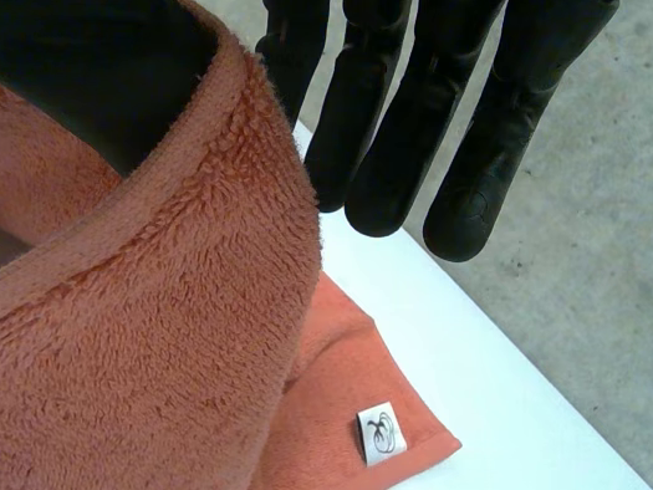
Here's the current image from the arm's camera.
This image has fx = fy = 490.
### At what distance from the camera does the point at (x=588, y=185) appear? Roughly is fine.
It's about 589mm away.

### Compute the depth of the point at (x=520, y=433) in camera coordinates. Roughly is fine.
495mm.

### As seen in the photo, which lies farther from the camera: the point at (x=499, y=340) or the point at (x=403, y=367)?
The point at (x=499, y=340) lies farther out.

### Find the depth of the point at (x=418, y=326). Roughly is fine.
I'd say 533mm.

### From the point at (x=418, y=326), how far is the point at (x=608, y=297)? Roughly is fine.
Estimated: 244mm.

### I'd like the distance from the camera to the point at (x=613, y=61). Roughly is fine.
Somewhere near 564mm.

